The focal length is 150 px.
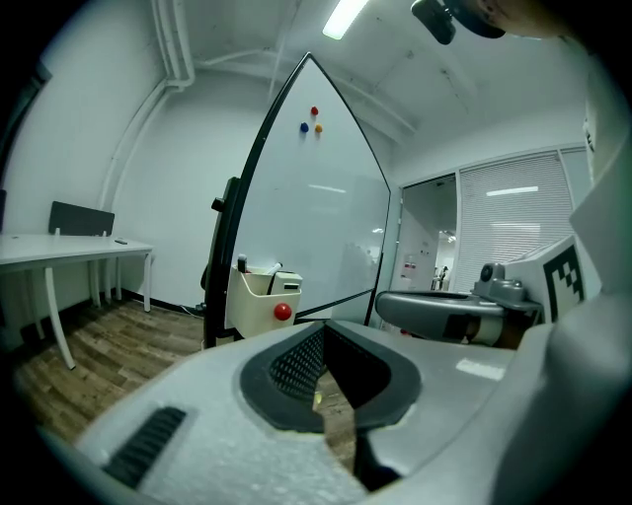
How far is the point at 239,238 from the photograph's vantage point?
27.8 centimetres

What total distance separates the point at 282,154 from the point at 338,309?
197.5 cm

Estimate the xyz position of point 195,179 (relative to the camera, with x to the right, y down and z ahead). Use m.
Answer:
(-1.345, -0.769, 1.256)

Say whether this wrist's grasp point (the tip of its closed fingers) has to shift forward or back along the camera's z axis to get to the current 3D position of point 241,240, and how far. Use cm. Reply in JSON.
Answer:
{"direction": "forward", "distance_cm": 17.2}

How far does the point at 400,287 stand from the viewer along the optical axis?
2284 millimetres

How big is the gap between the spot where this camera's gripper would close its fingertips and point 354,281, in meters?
0.71

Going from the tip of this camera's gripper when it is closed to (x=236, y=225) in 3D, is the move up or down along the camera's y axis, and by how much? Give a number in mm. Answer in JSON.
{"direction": "up", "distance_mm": 100}

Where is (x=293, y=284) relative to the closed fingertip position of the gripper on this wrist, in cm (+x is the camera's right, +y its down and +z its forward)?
(-5.6, 1.4, 16.8)

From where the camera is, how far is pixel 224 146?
1.34 metres

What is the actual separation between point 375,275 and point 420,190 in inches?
80.18

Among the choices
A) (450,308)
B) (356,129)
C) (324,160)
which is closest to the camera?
(450,308)

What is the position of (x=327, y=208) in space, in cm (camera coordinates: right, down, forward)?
(2.9, -13.8, 49.2)

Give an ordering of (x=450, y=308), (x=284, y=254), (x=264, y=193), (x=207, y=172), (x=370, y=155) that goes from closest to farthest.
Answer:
(x=450, y=308) < (x=264, y=193) < (x=284, y=254) < (x=370, y=155) < (x=207, y=172)

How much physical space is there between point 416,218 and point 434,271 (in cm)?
108.9

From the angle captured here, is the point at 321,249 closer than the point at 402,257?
Yes

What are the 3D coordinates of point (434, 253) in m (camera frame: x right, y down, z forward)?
(2.136, 0.085, 2.338)

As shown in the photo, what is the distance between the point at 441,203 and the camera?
2.03 meters

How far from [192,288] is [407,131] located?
4.06 metres

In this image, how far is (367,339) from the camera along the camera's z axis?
0.08 m

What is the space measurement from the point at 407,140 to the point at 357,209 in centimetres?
266.0

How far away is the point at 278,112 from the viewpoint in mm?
281

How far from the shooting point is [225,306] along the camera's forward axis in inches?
10.32

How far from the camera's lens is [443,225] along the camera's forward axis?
2.03m

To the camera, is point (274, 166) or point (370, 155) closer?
point (274, 166)

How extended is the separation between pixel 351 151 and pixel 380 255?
86.6 centimetres

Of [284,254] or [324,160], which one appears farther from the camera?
[324,160]

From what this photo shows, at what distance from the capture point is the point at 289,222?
37.3 cm
